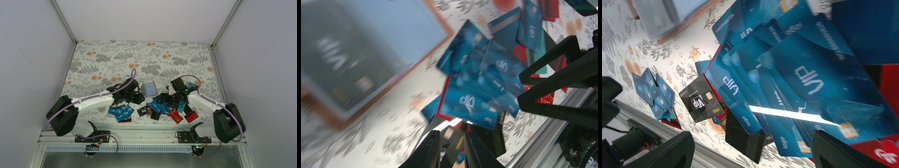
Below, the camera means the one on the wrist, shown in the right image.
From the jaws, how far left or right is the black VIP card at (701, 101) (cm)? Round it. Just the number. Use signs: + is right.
-7

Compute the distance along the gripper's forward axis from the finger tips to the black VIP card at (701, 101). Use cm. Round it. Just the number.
10

